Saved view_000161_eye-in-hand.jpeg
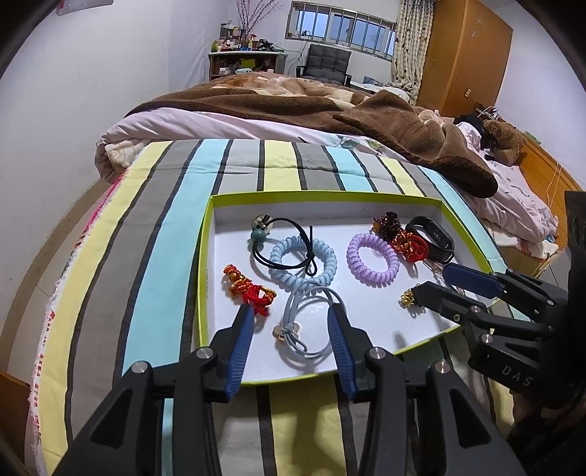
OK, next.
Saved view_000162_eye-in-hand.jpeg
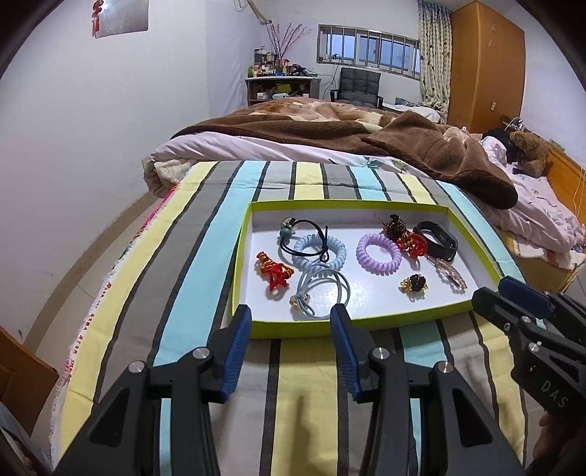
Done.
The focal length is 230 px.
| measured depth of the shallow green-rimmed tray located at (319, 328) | 0.159 m. |
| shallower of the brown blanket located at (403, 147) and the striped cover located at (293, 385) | The striped cover. |
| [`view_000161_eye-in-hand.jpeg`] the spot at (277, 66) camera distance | 1.704 m. |
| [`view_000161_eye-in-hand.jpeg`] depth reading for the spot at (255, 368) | 0.130 m. |
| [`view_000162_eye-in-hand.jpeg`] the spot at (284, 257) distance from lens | 0.234 m. |
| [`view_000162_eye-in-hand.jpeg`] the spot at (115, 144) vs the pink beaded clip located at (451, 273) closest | The pink beaded clip located at (451, 273). |
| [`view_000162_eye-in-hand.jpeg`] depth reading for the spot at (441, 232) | 0.250 m. |
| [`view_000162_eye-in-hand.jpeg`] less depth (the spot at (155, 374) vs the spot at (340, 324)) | The spot at (155, 374). |
